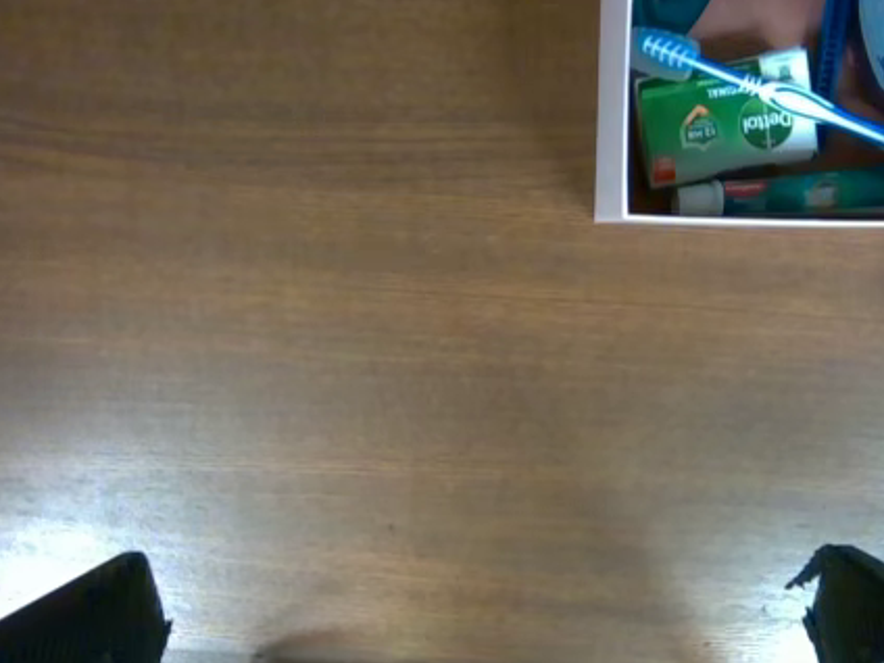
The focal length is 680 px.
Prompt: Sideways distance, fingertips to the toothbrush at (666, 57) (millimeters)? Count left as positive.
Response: -83

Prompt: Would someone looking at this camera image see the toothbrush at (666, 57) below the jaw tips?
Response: no

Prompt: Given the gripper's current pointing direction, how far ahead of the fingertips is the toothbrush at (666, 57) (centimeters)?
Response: 28.1

